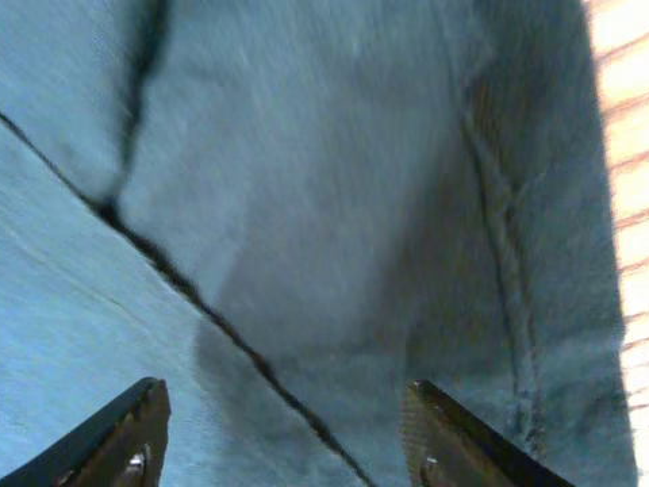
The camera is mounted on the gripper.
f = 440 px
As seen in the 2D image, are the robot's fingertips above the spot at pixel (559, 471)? yes
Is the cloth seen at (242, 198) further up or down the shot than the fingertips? up
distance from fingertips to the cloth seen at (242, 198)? 46mm
